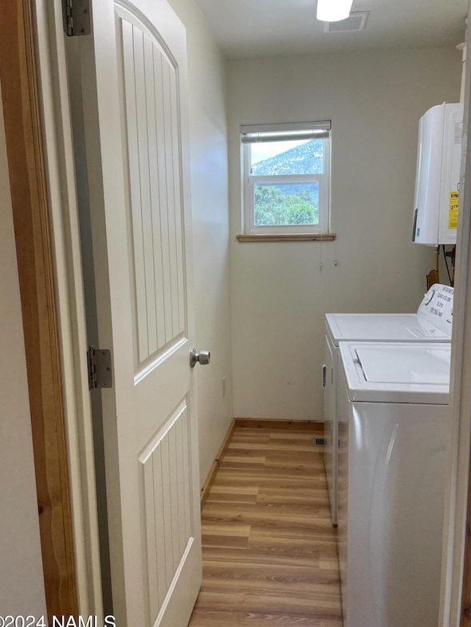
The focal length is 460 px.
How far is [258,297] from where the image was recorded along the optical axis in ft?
10.4

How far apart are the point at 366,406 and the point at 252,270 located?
1873 mm

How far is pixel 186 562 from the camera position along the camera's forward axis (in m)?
1.57

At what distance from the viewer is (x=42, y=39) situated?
0.82 m

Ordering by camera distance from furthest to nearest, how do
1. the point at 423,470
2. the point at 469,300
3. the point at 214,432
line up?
the point at 214,432, the point at 423,470, the point at 469,300

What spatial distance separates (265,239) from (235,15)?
1.28 metres

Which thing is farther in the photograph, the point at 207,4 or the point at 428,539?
the point at 207,4

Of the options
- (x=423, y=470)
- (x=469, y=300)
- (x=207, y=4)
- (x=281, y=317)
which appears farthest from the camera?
(x=281, y=317)

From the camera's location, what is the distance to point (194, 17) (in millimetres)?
2171

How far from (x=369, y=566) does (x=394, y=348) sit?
82cm

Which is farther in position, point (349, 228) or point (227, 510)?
point (349, 228)

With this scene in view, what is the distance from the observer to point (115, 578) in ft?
3.50

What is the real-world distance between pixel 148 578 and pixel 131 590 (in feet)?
0.46

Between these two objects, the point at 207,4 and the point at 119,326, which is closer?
the point at 119,326

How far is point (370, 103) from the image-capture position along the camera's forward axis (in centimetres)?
285

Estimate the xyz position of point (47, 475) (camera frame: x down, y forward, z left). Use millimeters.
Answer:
(323, 912, 374)

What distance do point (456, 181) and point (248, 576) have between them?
6.74ft

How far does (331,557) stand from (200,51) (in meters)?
2.46

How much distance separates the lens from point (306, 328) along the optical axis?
314cm

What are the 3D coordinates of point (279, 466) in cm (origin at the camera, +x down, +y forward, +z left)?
(92, 272, -26)

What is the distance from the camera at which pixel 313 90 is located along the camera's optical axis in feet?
9.52

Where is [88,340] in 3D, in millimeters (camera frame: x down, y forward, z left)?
(60, 1038, 332)

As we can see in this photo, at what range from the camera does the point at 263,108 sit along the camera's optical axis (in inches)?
117
